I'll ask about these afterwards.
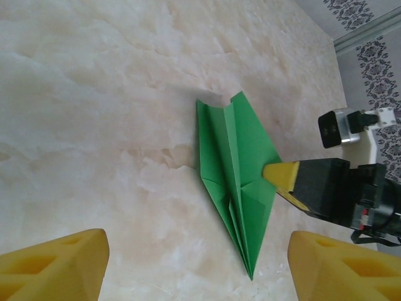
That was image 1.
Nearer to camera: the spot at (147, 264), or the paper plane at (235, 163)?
spot at (147, 264)
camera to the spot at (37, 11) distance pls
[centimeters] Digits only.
19.5
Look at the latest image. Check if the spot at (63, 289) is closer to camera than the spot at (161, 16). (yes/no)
Yes.
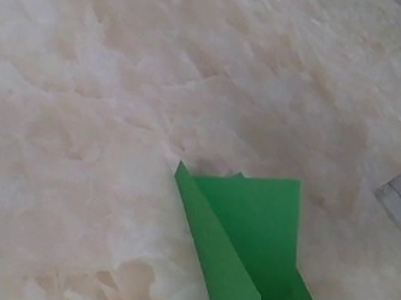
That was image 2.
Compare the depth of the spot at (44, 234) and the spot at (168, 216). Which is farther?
spot at (168, 216)
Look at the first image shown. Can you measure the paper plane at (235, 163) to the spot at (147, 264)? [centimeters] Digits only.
12.6
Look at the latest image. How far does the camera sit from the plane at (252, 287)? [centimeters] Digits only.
30.4
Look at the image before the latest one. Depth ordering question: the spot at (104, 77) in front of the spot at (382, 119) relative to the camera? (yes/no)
Yes.
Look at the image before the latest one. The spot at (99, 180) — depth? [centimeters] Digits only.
19.8
